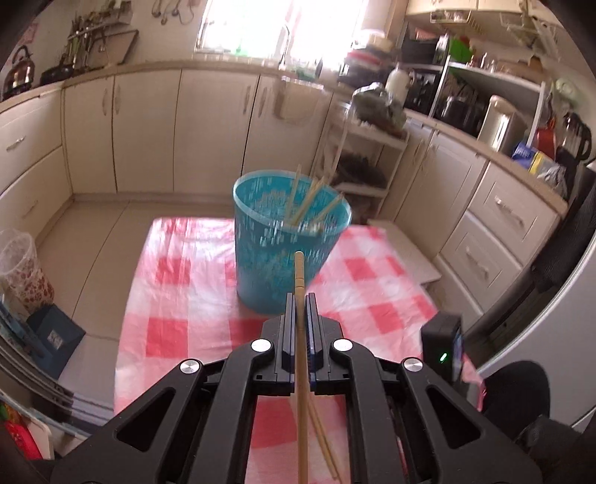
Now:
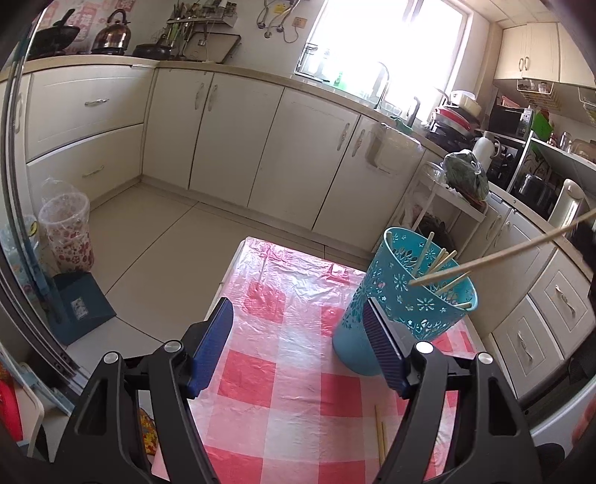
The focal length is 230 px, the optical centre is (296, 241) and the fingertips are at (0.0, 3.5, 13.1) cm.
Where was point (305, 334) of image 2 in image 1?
[211, 290]
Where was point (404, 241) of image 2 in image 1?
[270, 185]
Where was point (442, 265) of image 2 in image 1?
[313, 197]
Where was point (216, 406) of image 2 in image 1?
[146, 366]
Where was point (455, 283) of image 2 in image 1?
[326, 211]
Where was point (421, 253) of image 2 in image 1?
[292, 191]
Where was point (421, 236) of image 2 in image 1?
[291, 176]
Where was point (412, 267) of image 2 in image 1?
[285, 206]
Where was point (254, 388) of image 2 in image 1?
[172, 345]
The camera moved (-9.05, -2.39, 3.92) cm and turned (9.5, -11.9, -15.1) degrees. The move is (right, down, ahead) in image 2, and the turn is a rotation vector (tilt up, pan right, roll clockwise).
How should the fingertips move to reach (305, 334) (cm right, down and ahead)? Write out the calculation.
Match in image 1: (211, 290)
Lens distortion: too large to triangulate
Depth by eye ≈ 27.8 cm
Right of the camera ≈ 1.2 cm
Down from the camera ≈ 12.0 cm
From the fingertips = (right, down, depth) - fingertips = (1.2, 12.0, 27.8) - (0.0, 3.5, 13.1) = (1.2, 8.5, 14.7) cm
Between the fingers? no
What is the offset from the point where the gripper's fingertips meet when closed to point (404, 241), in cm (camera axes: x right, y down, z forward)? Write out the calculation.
Match in image 1: (270, 185)
Lens distortion: too large to triangulate
Depth by eye ≈ 26.5 cm
Right of the camera ≈ 13.5 cm
Down from the camera ≈ 0.0 cm
From the fingertips = (right, down, depth) - fingertips = (13.5, 0.0, 26.5) - (0.0, 3.5, 13.1) = (13.5, -3.5, 13.4) cm
Between the fingers? no
